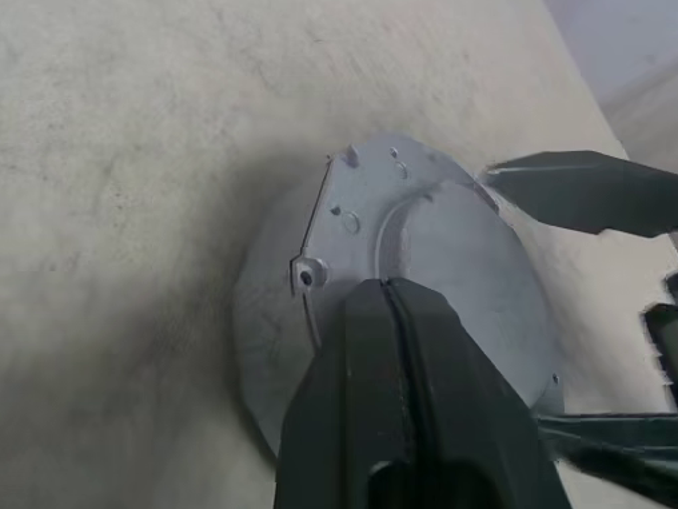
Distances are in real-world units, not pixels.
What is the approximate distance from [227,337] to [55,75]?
68mm

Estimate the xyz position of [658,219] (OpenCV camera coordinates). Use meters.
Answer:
(0.099, -0.011, 0.162)

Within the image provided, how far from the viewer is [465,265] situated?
129 mm

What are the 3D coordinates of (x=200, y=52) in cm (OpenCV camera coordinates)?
(-3.9, -5.7, 14.4)

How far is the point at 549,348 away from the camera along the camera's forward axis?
0.136m

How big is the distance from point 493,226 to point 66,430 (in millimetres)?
116

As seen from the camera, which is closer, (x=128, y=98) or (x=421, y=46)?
(x=128, y=98)

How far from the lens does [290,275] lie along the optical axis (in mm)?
99

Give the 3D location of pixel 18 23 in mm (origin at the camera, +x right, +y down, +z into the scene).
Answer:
(-69, -50, 108)

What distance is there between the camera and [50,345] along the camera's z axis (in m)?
0.089

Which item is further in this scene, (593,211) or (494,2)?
(494,2)

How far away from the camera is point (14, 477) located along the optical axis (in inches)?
3.06

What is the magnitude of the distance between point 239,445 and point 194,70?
98 mm

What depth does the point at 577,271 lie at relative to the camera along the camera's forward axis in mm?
263

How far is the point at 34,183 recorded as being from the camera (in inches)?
3.86

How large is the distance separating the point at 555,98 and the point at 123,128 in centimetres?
36.0

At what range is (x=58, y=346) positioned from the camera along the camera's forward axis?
0.293 feet

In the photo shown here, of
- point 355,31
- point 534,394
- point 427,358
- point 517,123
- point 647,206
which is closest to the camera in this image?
point 427,358

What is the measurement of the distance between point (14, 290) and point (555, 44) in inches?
21.38

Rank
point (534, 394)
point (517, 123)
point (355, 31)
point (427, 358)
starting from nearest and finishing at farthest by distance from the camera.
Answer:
point (427, 358) < point (534, 394) < point (355, 31) < point (517, 123)

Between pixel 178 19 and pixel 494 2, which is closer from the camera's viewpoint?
pixel 178 19

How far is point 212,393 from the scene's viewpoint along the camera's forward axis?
0.105 metres

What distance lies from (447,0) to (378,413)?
31.0 centimetres
